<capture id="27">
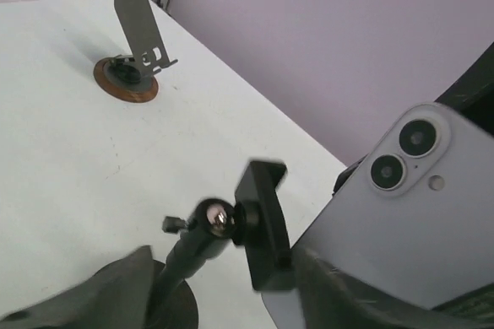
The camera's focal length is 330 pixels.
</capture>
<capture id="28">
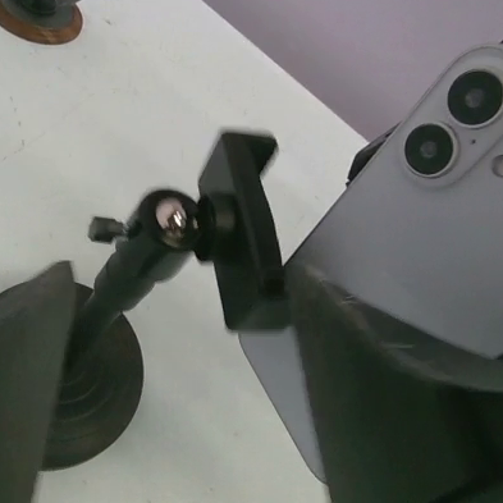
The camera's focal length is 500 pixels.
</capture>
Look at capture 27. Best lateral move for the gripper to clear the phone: left.
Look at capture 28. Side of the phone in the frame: right.
